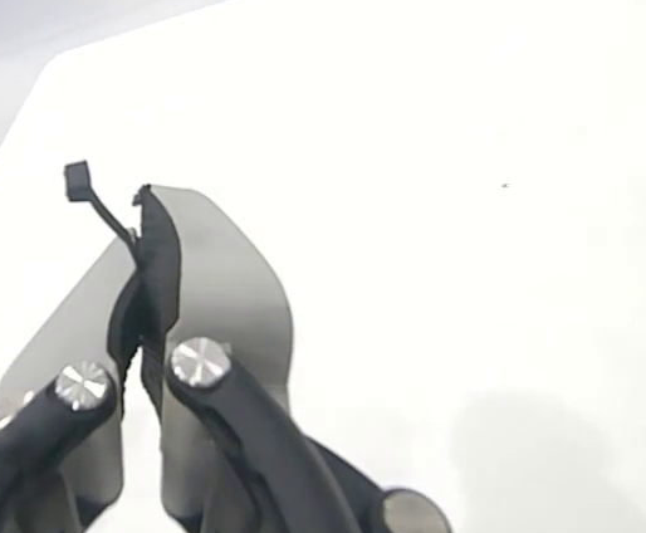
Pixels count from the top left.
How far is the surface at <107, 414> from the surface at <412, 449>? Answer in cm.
23.8 centimeters.

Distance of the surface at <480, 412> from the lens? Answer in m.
0.291 meters.

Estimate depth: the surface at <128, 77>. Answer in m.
0.547 meters.

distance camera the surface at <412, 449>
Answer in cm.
29.6 centimeters.

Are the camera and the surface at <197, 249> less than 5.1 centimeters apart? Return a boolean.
False

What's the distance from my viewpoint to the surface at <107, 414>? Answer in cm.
7.8 centimeters.

